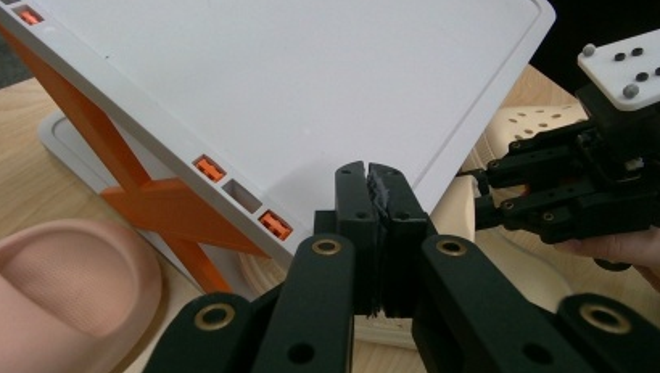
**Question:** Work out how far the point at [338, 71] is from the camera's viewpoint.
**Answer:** 14.5 centimeters

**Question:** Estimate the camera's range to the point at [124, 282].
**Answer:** 20.7 centimeters

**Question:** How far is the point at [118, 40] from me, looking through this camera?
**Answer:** 12.4 centimeters

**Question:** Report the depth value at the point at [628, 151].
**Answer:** 17.9 centimeters

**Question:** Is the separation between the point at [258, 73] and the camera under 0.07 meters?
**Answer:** no

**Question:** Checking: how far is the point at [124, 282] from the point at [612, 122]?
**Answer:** 28.1 centimeters

